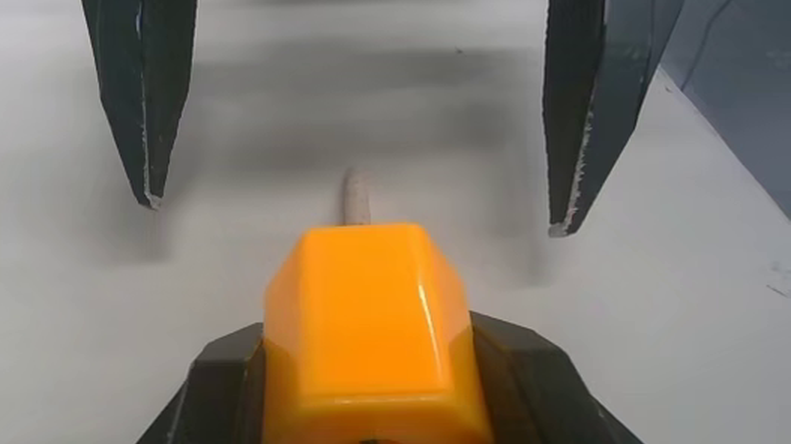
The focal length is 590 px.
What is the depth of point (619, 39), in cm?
9.4
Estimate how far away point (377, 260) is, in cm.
8.4
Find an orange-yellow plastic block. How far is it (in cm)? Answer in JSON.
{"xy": [368, 344], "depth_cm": 7.6}
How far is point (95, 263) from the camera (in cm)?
11.8
